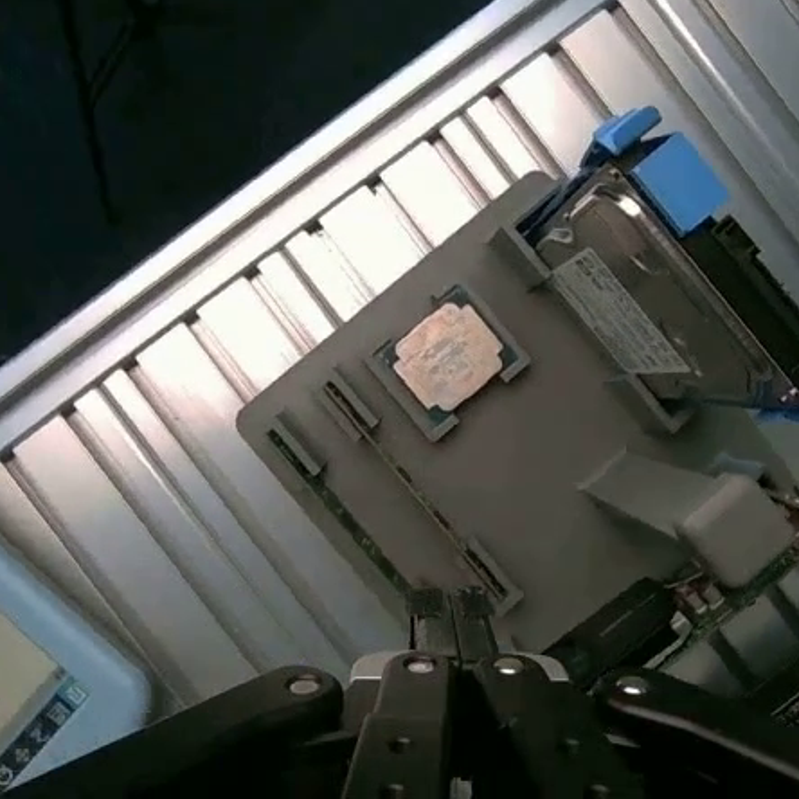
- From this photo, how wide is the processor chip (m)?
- 0.050 metres
